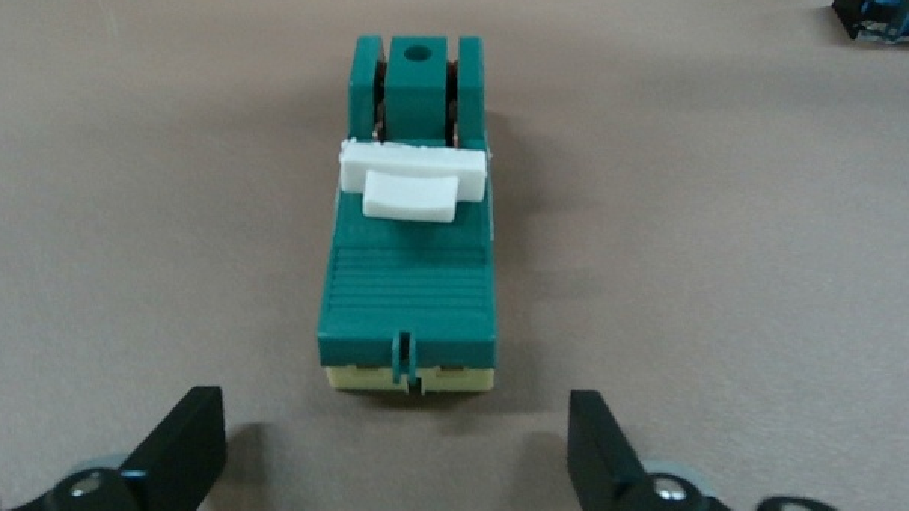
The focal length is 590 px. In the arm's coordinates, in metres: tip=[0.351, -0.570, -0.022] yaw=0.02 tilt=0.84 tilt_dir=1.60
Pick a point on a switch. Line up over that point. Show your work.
Switch: at (409, 257)
Where the gripper would land: (394, 423)
Error right in the picture ≈ 0.006 m
Error up in the picture ≈ 0.028 m
Picture right, in the arm's axes = (cos(yaw), sin(yaw)) = (cos(0.02), sin(0.02)) = (1.000, 0.020)
Picture up, in the arm's axes = (-sin(yaw), cos(yaw)) = (-0.020, 1.000)
Move = error right × picture right + error up × picture up = 0.006 × (1.000, 0.020) + 0.028 × (-0.020, 1.000) = (0.005, 0.028) m
New position = tip + move = (0.351, -0.570) + (0.005, 0.028) = (0.356, -0.542) m
Length of the move = √(0.005² + 0.028²) = 0.028 m
Lined up before the move (within 0.02 m)? 0.028 ≥ 0.02, so no
